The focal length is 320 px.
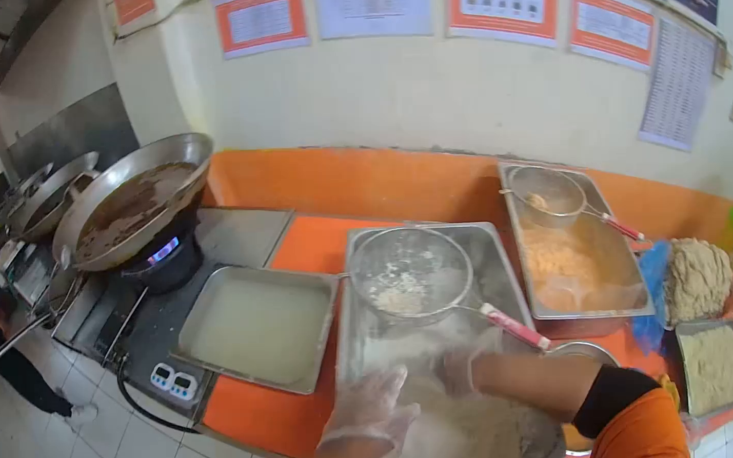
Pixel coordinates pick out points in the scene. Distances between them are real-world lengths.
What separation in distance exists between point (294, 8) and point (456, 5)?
1.415 feet

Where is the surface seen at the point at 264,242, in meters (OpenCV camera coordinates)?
(-0.328, 0.043, 0.973)

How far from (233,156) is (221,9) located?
0.536m

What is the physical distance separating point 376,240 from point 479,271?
10.29 inches

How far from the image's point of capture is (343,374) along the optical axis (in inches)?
17.53

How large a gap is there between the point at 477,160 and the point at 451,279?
401mm

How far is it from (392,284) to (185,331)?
0.460 metres

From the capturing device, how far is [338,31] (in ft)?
2.406

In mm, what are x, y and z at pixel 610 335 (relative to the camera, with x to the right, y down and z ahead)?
(559, 248, 531)

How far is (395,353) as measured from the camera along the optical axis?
0.599 metres

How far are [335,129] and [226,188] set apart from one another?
519 millimetres

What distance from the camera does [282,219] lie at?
38.46 inches

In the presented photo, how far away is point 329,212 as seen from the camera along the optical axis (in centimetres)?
125.5

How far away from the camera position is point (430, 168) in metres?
0.985

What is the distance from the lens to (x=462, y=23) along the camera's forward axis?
2.110ft

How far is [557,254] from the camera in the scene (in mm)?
759

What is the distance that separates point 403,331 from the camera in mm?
652

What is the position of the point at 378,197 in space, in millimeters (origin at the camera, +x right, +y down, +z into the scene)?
(42, -114, 1125)
